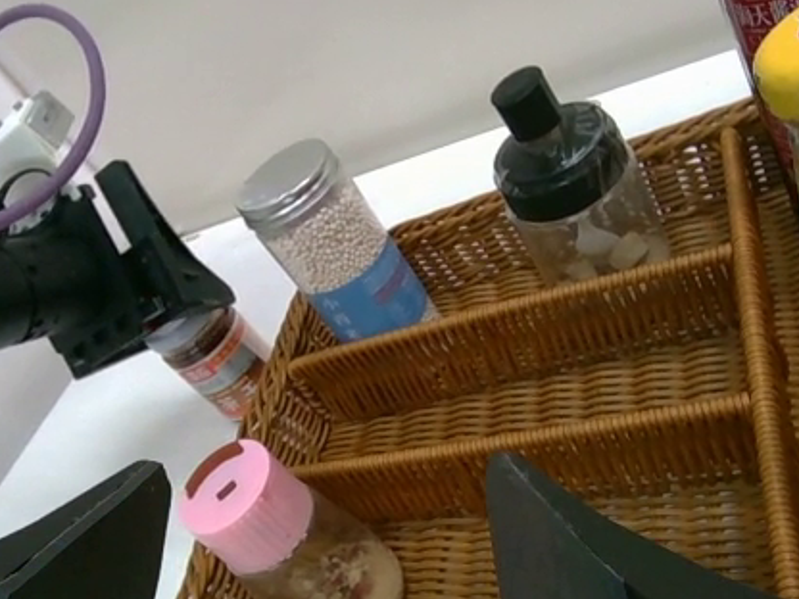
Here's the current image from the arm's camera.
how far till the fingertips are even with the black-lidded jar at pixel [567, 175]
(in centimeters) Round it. 20 cm
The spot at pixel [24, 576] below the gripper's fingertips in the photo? yes
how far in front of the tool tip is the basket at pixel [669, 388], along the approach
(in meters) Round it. 0.14 m
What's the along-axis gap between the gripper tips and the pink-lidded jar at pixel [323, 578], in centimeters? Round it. 6 cm
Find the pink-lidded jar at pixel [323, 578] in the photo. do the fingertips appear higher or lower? higher
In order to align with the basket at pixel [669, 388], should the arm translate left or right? right
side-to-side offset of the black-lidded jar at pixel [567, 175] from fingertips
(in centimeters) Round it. right 10 cm
